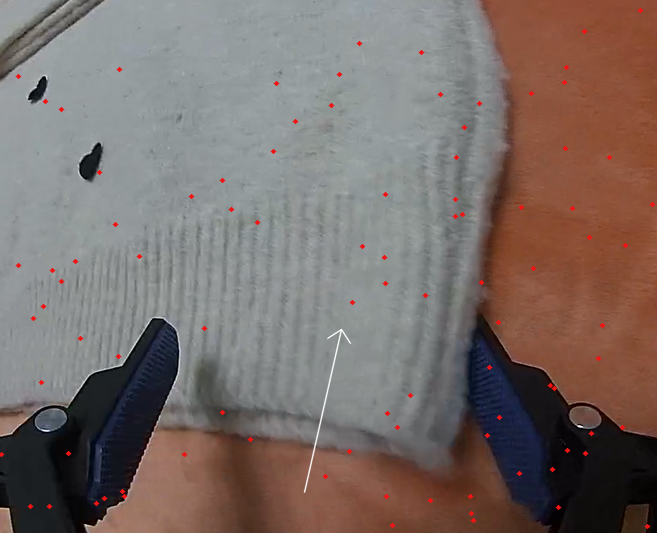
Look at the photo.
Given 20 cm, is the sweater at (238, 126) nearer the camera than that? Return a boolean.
True

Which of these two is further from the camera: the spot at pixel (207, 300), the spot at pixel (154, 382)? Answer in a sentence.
The more distant is the spot at pixel (207, 300).

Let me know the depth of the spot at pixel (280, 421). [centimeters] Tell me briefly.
Somewhere near 12 cm.

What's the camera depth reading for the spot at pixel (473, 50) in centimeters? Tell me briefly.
Around 12 cm.

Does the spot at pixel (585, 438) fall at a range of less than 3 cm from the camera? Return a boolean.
False

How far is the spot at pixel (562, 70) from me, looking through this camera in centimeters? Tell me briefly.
11 cm from the camera.

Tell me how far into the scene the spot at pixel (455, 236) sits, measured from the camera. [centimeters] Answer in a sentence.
I'd estimate 11 cm.

